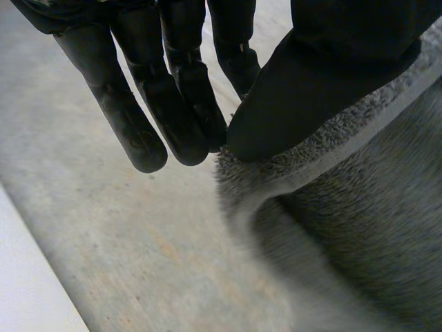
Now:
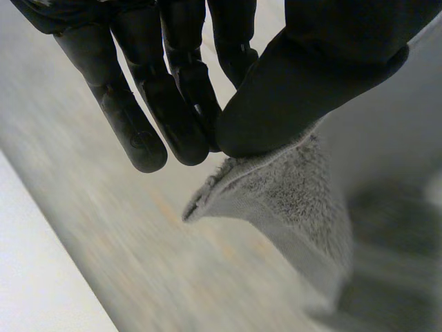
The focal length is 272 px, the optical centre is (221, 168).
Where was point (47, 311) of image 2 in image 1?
out of view
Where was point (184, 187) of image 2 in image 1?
[184, 224]
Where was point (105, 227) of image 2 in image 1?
[106, 269]
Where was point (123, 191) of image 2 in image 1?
[124, 231]
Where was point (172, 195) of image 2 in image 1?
[172, 232]
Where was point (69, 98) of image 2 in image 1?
[69, 139]
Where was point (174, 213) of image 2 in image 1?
[174, 251]
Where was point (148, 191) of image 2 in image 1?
[147, 229]
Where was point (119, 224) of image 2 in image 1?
[120, 265]
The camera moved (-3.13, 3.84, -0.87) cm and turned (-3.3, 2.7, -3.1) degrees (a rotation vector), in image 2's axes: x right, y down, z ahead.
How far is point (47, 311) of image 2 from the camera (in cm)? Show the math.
In image 1: out of view, so can't triangulate
Estimated depth ~ 51.0 cm
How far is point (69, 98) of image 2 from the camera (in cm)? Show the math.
In image 1: (69, 139)
Lens distortion: small
Without the rotation = (69, 139) rotated by (3.3, -2.7, 3.1) degrees = (53, 113)
Disparity in x = 53 - 69 = -16 px
Pixels from centre = 53 - 221 = -168 px
Depth = (focal length * move right - pixels from centre * move ahead) / disparity = (272 * (-3.13) - (-168) * (-0.87)) / (-16) = (-851.36 - 146.16) / (-16) = -997.52 / (-16) = 62.3 cm
